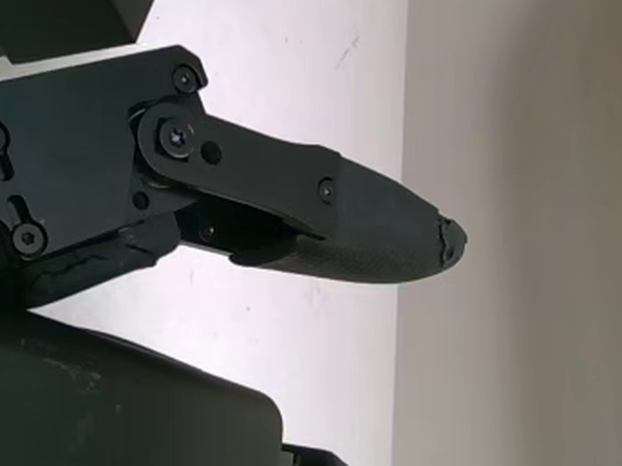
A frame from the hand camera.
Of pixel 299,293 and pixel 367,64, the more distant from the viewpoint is pixel 367,64.
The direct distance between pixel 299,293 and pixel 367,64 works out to 27.0 cm.
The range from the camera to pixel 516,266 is 64.3 cm.
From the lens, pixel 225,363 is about 34.0 cm away.
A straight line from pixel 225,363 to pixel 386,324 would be 29.8 cm long.
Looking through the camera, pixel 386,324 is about 61.9 cm away.
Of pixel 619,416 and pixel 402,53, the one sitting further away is pixel 402,53.
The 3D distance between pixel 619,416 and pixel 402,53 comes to 40.5 cm.
